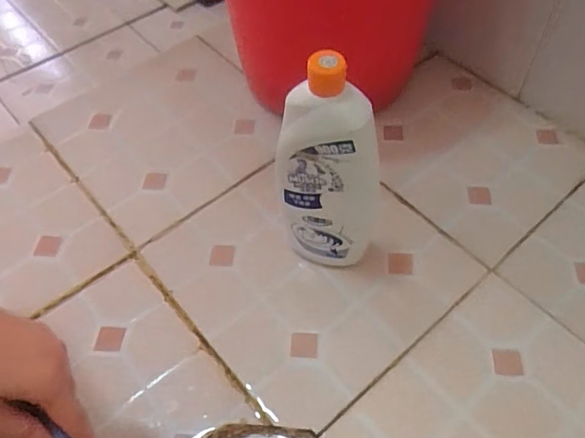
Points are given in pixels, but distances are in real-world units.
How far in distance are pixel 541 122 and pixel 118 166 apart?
23.70 inches

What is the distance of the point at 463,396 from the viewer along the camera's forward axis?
0.498 meters

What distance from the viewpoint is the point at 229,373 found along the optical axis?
0.529 meters

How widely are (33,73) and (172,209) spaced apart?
1.866 ft

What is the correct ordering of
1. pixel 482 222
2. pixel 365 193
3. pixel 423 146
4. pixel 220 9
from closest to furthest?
pixel 365 193 < pixel 482 222 < pixel 423 146 < pixel 220 9

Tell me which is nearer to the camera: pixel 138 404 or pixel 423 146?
pixel 138 404

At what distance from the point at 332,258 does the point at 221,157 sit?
0.237m

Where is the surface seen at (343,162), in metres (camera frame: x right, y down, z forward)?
(0.045, -0.051, 0.448)

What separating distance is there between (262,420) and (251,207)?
0.837 ft

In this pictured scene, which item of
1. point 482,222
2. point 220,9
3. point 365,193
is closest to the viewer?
point 365,193

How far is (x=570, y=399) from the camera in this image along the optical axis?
0.488m

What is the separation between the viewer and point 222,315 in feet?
1.846

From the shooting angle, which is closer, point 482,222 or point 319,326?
point 319,326

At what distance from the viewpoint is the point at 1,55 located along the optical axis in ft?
3.755

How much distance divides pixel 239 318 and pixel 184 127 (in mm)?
320

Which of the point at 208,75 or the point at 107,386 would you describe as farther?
the point at 208,75

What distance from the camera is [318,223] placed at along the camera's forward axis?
54.0 cm

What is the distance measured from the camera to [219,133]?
731 millimetres

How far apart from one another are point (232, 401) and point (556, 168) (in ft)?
1.627

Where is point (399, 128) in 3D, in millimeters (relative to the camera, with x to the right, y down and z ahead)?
(152, -129, 710)

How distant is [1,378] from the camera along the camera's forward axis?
31.3 centimetres

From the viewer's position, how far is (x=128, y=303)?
57.8 cm

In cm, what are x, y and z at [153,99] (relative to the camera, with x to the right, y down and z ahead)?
(-21.3, -18.4, 78.1)
